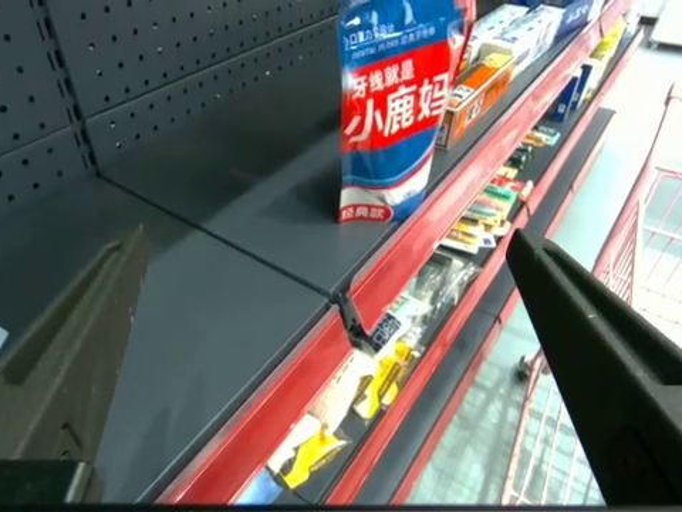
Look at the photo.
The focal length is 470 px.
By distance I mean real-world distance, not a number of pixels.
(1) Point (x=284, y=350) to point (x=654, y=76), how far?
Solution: 351.5 cm
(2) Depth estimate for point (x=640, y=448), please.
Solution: 8.3 cm
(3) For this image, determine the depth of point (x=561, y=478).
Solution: 119.2 cm
